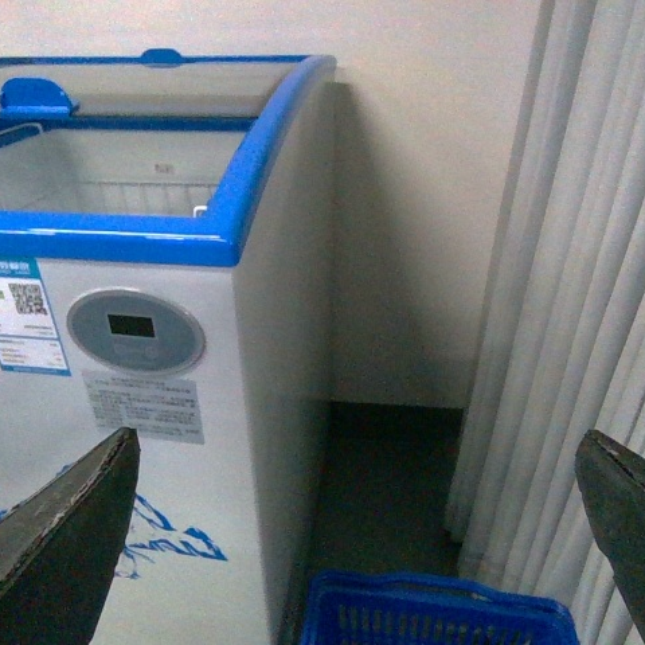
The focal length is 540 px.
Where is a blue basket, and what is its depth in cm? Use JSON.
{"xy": [352, 608], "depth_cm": 76.4}
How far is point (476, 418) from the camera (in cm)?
95.1
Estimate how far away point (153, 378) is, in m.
0.45
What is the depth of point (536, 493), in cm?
73.7
